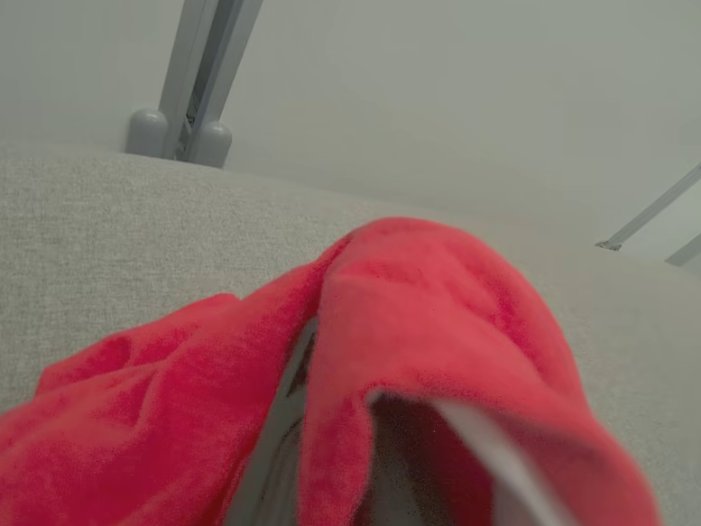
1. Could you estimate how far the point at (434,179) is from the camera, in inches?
26.1 inches
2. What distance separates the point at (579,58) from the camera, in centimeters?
61.1 centimeters
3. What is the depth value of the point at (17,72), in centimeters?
41.8 centimeters
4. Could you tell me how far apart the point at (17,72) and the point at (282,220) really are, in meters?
0.375 meters
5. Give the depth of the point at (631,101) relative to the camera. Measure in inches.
27.1 inches
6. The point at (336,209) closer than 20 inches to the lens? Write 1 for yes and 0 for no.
1
